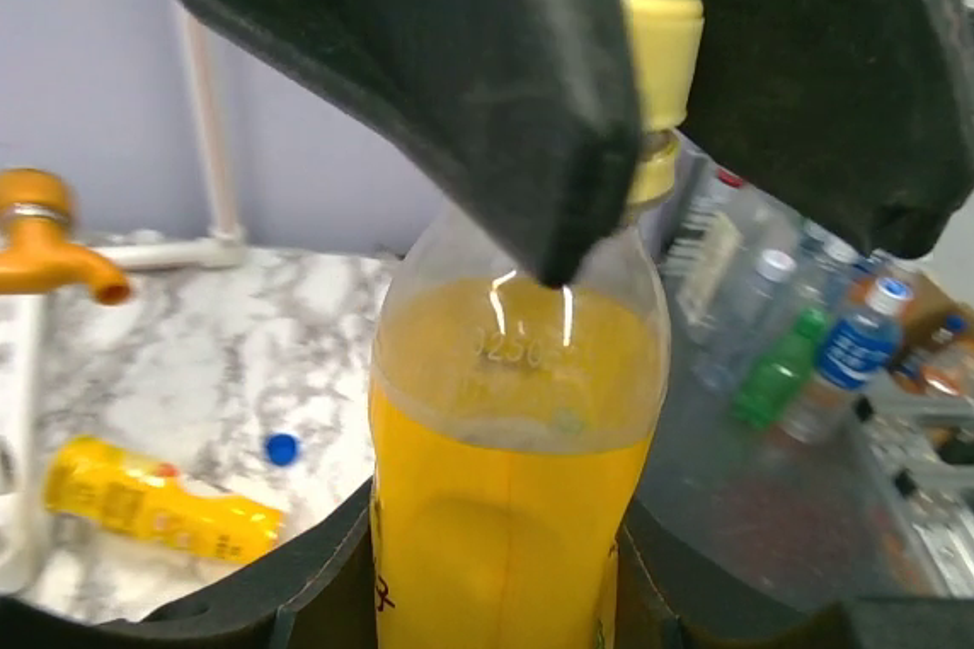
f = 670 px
Q1. If the bottle @ <859, 346> and the yellow cap @ <663, 14> were towed in a line straight toward the camera, would the bottle @ <859, 346> be in front?
Options: yes | no
A1. no

Q2. To give the bottle @ <859, 346> more sideways clearance from the blue cap @ <280, 445>, which way should the bottle @ <859, 346> be slid in the image, right or left?
Options: left | right
A2. right

Q3. For a vector drawn from the yellow cap @ <663, 14> to the bottle @ <859, 346> in image coordinates, does its horizontal component point left or right?
Options: left | right
A3. right

Q4. Is it true or false that the blue cap @ <280, 445> lies on the side of the yellow cap @ <663, 14> opposite the right?
Options: true | false
A4. true

Q5. Discarding the one that sits higher in the picture, which of the yellow cap @ <663, 14> or the blue cap @ <280, 445> is kept?
Options: the yellow cap | the blue cap
A5. the blue cap

